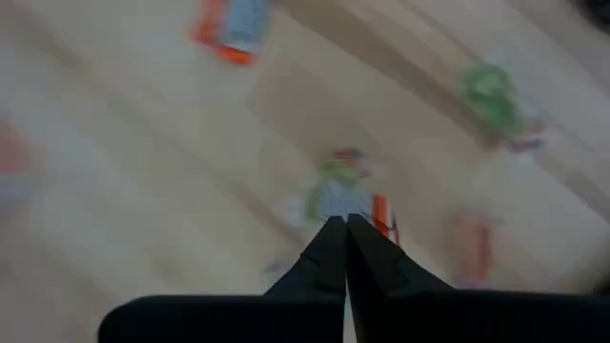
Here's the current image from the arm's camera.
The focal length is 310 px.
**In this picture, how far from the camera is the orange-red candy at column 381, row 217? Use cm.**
Approx. 21.5 centimeters.

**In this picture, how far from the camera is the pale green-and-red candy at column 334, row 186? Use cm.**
Approx. 21.5 centimeters.

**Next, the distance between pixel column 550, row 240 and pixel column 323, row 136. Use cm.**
Approx. 16.9 centimeters.

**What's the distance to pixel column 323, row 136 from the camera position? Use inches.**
Approx. 8.3 inches.

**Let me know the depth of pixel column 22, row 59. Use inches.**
Approx. 8.8 inches.

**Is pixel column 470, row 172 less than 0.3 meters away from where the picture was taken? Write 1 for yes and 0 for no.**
1

